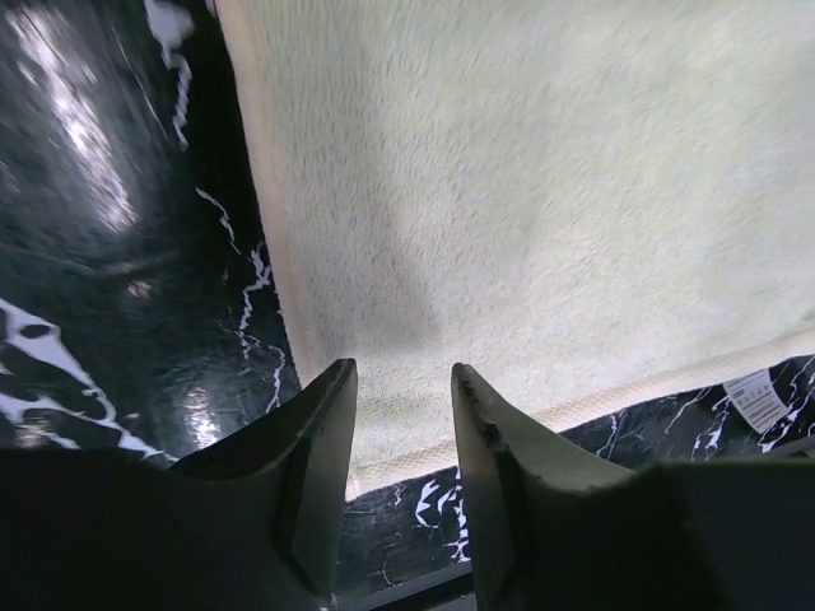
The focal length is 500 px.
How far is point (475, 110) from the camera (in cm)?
13.0
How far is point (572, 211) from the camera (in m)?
0.159
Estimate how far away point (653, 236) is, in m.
0.176
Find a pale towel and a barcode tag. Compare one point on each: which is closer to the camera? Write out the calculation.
Pale towel: at (555, 194), depth ≈ 15.4 cm
Barcode tag: at (751, 393), depth ≈ 27.4 cm
Comparison: 15.4 < 27.4
Answer: pale towel
